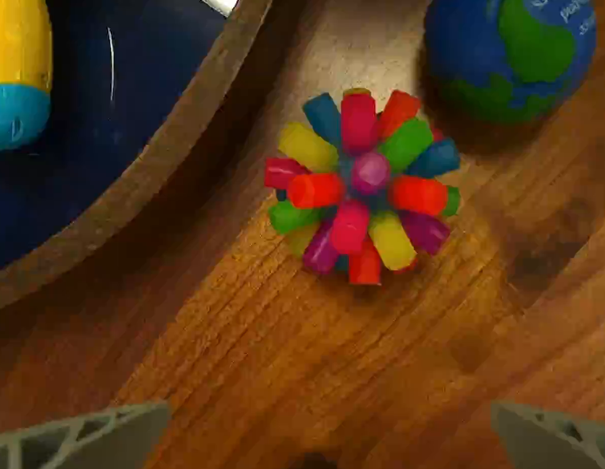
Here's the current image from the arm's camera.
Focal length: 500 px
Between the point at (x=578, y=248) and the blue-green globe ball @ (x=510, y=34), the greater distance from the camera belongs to the point at (x=578, y=248).
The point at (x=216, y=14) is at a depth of 22.1 cm.
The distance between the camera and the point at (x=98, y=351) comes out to 24.4 cm.
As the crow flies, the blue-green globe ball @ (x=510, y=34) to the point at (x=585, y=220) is 10.1 cm.
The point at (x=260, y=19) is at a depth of 18.4 cm.
